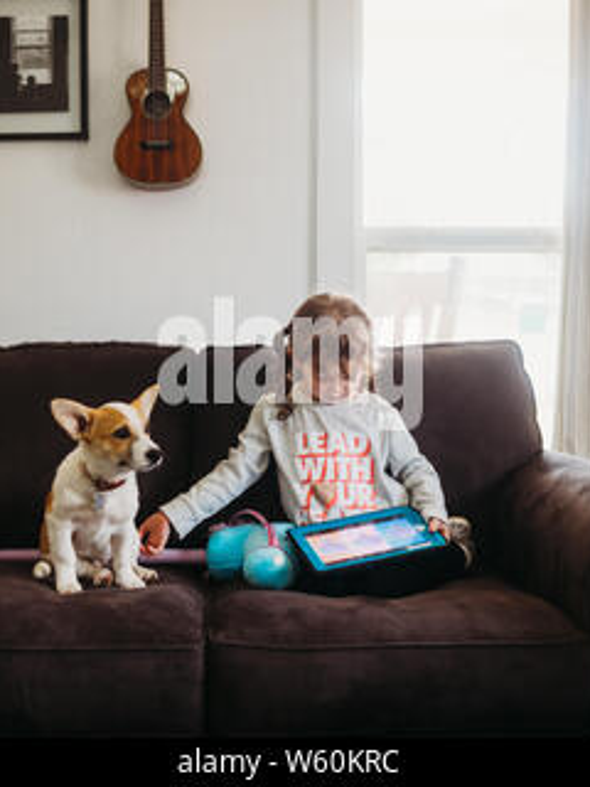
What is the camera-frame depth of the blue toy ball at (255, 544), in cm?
155.6
